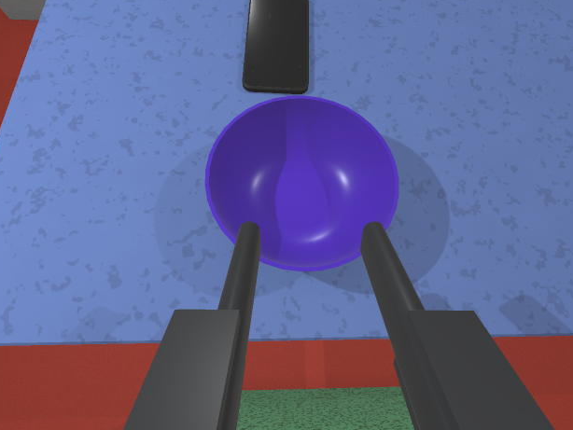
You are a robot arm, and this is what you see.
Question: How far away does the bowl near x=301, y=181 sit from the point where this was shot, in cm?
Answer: That's 27.7 cm.

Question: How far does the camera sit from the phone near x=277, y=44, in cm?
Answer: It's about 32.6 cm away.

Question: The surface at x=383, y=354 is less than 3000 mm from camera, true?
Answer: Yes

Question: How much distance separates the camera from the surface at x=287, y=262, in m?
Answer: 0.220 m, roughly.

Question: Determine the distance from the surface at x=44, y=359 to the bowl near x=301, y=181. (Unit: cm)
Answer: My estimate is 118.4 cm.

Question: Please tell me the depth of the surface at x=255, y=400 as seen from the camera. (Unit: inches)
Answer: I'd estimate 33.5 in.

